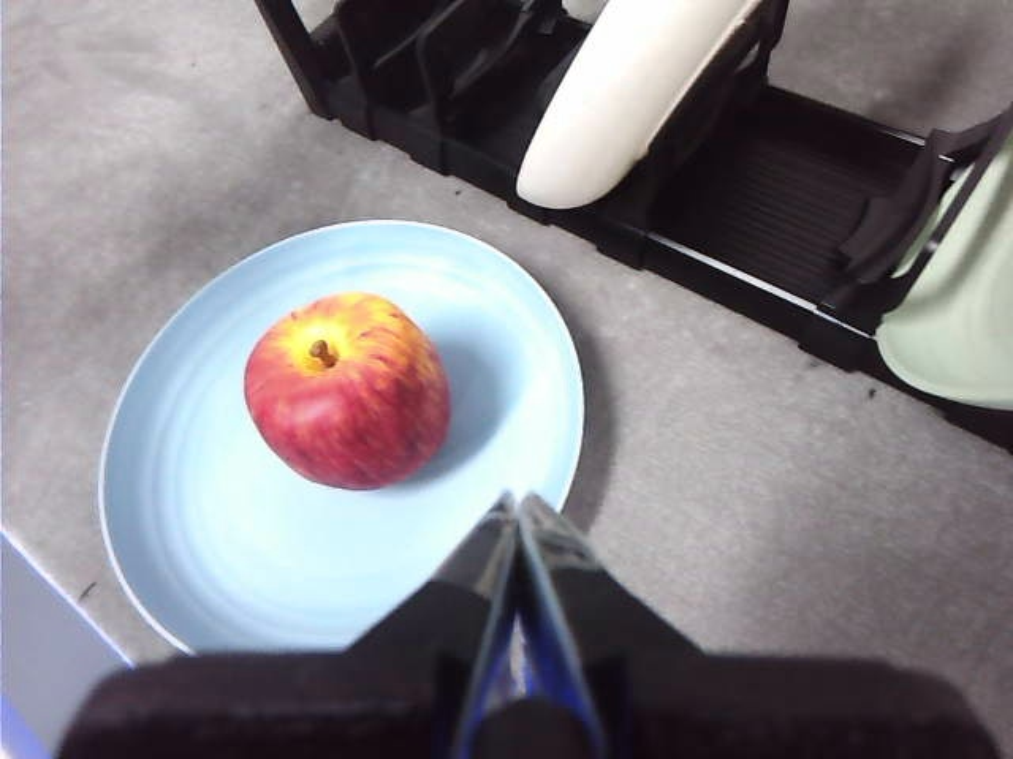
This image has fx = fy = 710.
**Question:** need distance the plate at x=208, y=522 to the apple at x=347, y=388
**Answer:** Approx. 4.1 inches

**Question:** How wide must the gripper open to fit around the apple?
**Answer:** Approx. 2.6 inches

